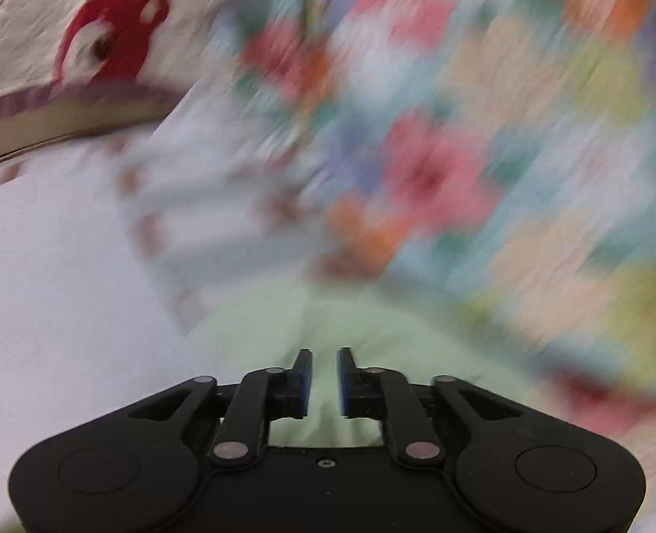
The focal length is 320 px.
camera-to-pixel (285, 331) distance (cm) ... 27.3
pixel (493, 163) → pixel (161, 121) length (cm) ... 56.5
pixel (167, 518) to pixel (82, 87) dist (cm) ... 57.6
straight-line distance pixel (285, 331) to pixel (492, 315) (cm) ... 23.1
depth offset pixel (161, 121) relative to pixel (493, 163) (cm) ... 21.0
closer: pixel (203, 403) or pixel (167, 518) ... pixel (167, 518)
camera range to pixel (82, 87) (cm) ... 34.0
